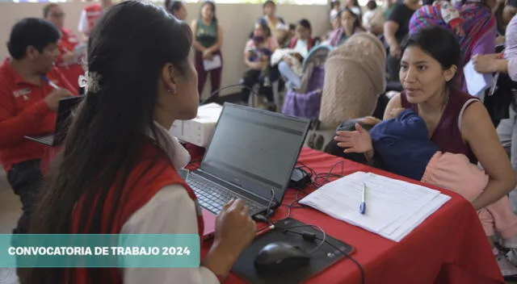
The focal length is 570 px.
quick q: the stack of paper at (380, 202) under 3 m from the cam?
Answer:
yes
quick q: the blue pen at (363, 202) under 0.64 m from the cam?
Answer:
no
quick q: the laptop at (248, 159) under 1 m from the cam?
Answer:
no
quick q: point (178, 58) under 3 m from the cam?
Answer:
yes
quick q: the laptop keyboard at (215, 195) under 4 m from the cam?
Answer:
yes
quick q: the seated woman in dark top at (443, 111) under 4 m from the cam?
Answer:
yes
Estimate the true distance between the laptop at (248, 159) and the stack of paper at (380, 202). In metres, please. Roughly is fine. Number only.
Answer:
0.4
